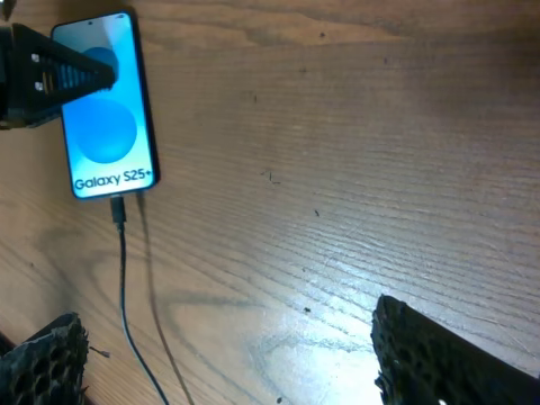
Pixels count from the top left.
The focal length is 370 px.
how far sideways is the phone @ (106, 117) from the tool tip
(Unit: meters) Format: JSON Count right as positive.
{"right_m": -0.099}
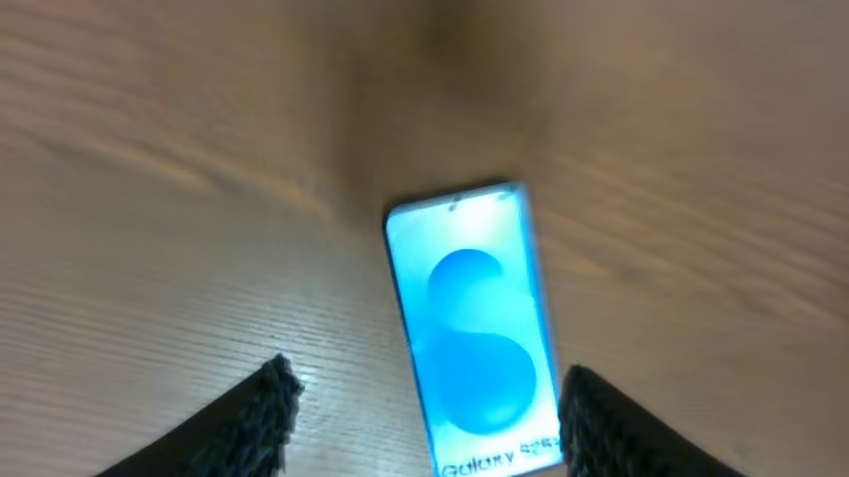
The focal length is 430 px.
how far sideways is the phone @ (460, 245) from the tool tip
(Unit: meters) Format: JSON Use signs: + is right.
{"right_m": 0.018}
